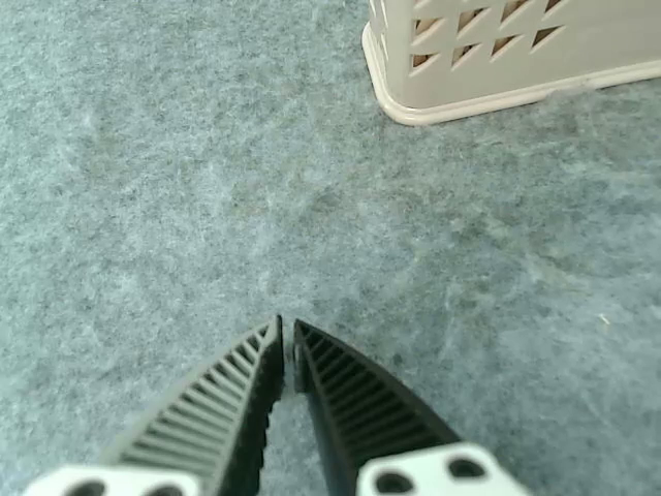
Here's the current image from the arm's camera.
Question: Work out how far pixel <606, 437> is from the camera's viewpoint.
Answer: Approximately 135 mm.

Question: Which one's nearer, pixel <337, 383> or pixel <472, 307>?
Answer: Pixel <337, 383>.

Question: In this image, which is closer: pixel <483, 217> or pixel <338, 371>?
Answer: Pixel <338, 371>.

